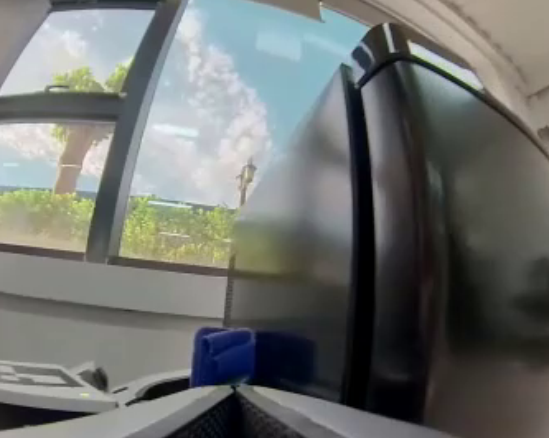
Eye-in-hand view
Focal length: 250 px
Between the surface at (46, 149) and the surface at (55, 415), which is nearer the lens? Answer in JSON.
Answer:
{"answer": "surface at (55, 415)"}
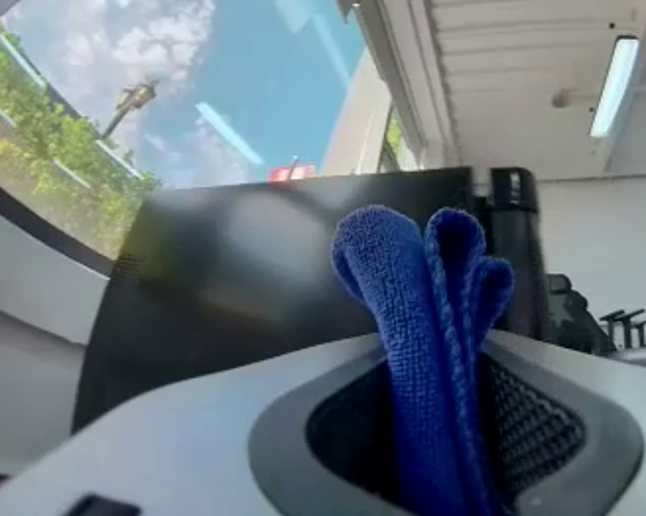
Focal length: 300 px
Between the surface at (388, 245) and the surface at (554, 278), which is nearer the lens? Answer in JSON.
Answer:
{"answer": "surface at (388, 245)"}
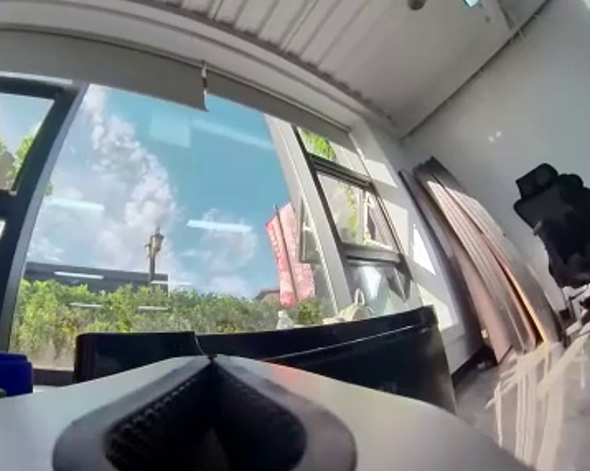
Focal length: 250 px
Between the surface at (32, 79) and the surface at (355, 22), which is nearer the lens? Answer in JSON.
Answer:
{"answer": "surface at (32, 79)"}
